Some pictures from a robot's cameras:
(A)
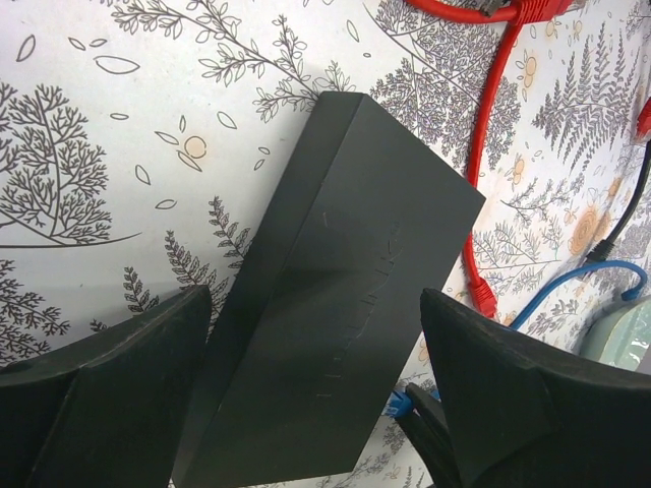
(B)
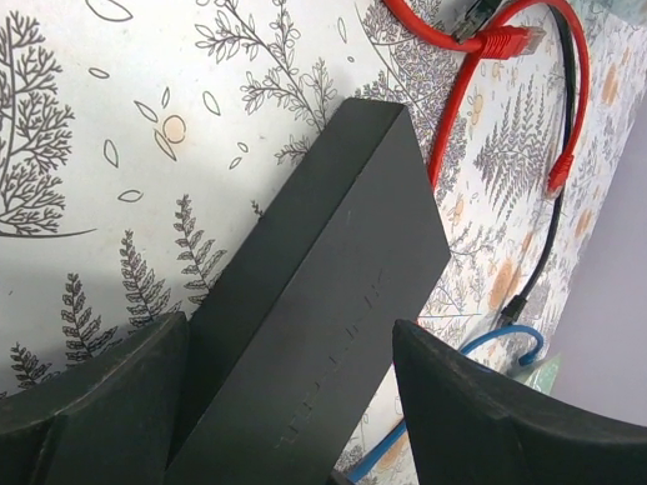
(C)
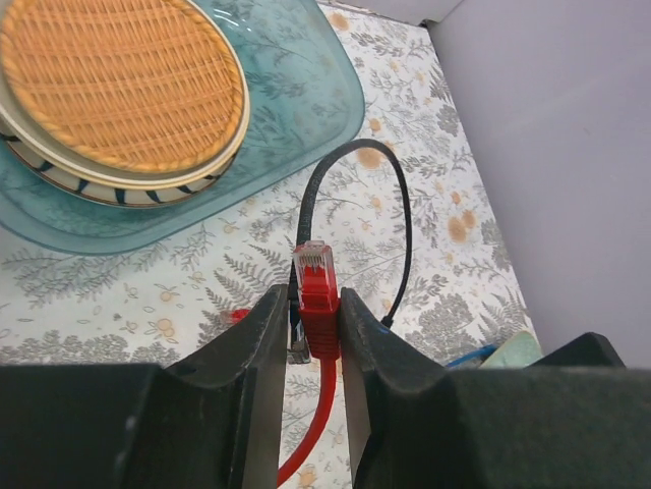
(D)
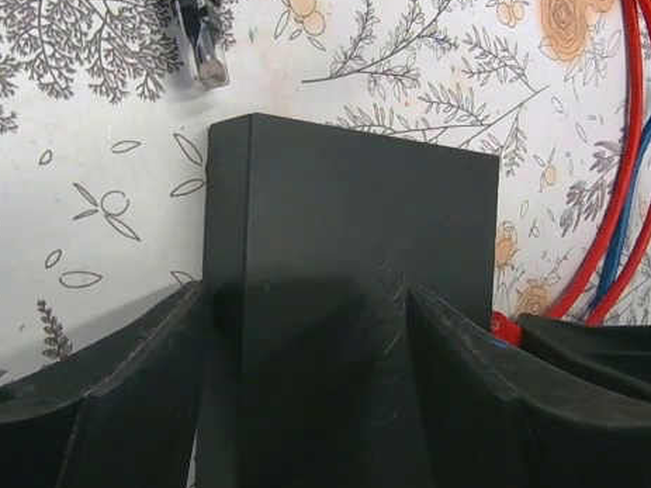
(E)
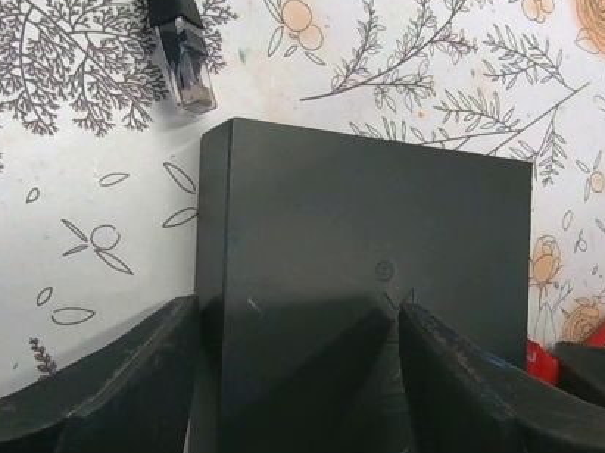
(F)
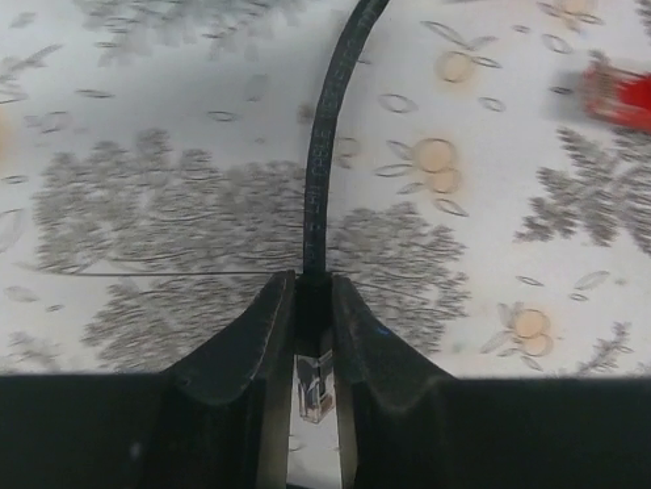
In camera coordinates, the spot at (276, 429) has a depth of 0.086 metres.
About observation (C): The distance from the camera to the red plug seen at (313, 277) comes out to 0.133 metres.
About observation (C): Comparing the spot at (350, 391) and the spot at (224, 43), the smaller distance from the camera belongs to the spot at (350, 391).
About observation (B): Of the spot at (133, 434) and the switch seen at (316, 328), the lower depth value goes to the spot at (133, 434).
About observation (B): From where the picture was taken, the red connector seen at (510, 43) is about 0.238 metres away.
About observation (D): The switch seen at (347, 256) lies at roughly 0.152 metres from the camera.
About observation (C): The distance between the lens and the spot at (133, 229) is 0.342 metres.
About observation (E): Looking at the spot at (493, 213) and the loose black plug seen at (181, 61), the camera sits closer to the loose black plug seen at (181, 61).
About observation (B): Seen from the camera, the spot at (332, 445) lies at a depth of 0.202 metres.
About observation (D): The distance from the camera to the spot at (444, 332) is 0.109 metres.
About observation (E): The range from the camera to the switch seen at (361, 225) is 0.153 metres.
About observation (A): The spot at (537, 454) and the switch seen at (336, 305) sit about 0.095 metres from each other.
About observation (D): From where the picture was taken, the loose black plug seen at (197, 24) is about 0.137 metres away.
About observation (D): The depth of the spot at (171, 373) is 0.107 metres.
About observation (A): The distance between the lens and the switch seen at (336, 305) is 0.160 metres.
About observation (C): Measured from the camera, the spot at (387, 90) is 0.590 metres away.
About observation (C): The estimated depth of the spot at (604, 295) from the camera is 0.591 metres.
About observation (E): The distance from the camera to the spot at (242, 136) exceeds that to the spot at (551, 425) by 0.068 metres.
